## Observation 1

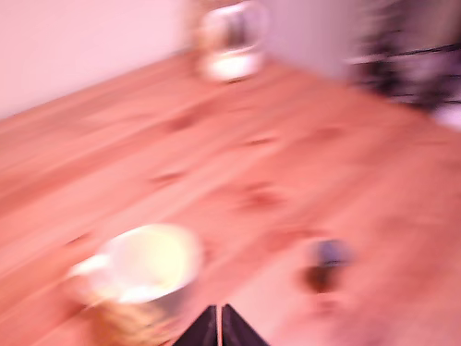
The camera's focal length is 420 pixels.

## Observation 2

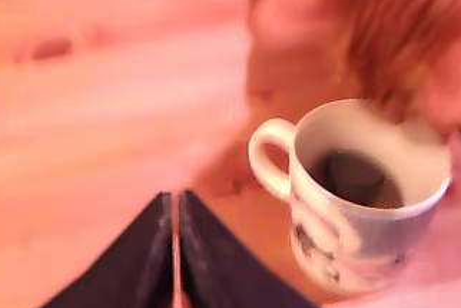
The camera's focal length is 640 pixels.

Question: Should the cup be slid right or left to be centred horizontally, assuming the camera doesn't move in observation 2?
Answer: Left

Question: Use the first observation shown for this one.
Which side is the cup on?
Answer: Left

